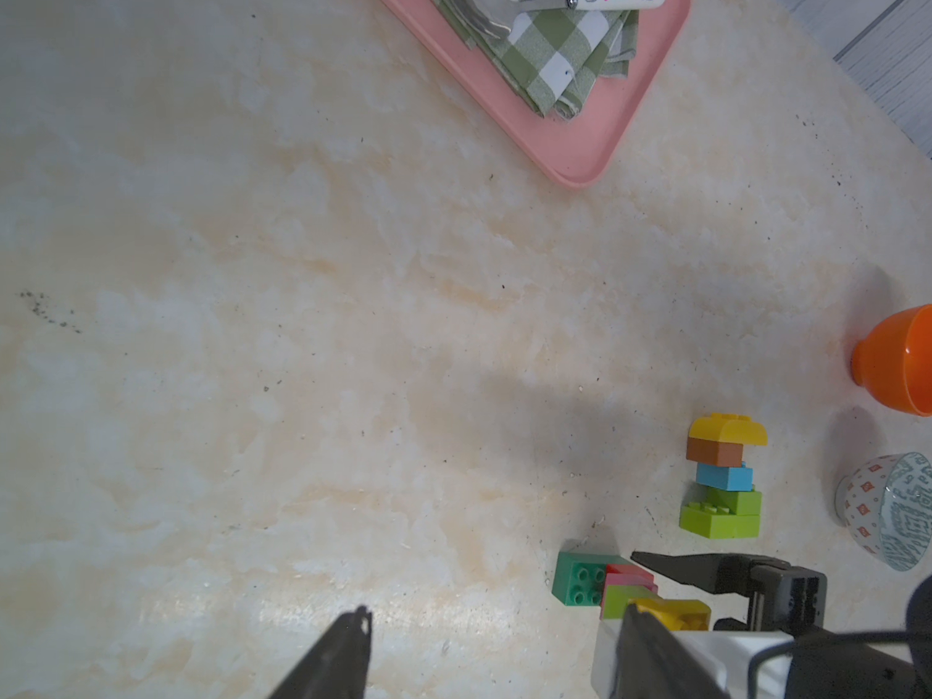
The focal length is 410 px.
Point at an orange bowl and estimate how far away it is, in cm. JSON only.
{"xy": [892, 357], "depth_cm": 41.9}
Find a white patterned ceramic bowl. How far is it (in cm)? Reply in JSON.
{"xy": [892, 478], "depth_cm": 45.4}
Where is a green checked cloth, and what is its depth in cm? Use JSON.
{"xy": [566, 48], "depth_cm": 28.7}
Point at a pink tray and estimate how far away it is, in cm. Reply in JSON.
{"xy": [571, 148], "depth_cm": 30.6}
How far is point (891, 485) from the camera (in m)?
0.471
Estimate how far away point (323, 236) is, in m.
0.245
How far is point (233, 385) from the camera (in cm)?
23.0
